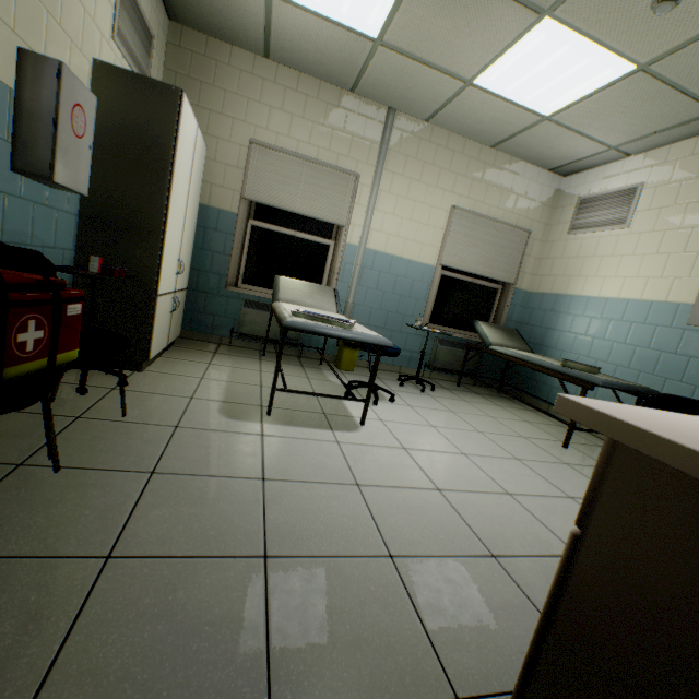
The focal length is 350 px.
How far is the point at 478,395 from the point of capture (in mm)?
4809

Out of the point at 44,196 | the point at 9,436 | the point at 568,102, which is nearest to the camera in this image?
the point at 9,436

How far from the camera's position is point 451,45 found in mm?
3094

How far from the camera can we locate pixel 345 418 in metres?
2.82

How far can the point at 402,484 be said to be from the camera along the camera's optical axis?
200 cm

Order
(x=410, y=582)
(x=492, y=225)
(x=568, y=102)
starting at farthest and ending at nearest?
(x=492, y=225)
(x=568, y=102)
(x=410, y=582)

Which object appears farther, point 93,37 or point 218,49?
point 218,49

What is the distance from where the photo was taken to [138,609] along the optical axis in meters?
0.99

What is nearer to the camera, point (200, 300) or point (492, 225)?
point (200, 300)

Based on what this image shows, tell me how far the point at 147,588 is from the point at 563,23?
166 inches

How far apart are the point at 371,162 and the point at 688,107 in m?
3.08

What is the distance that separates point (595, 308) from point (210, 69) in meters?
5.24

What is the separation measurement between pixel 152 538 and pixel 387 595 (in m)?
0.85

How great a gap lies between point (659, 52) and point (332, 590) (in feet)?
13.9

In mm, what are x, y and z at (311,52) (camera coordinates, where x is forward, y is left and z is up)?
(3619, 390, 3071)

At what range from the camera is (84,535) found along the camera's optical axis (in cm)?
119

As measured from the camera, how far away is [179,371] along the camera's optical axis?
3.05m

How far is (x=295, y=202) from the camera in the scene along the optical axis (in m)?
4.27

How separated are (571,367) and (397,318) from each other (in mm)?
2224

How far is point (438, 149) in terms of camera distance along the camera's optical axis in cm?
460

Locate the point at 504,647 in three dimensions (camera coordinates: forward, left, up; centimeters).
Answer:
(112, -50, -96)

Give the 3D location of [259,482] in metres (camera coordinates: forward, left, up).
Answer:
(1.71, 0.44, -0.65)

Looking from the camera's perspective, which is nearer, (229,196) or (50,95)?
(50,95)
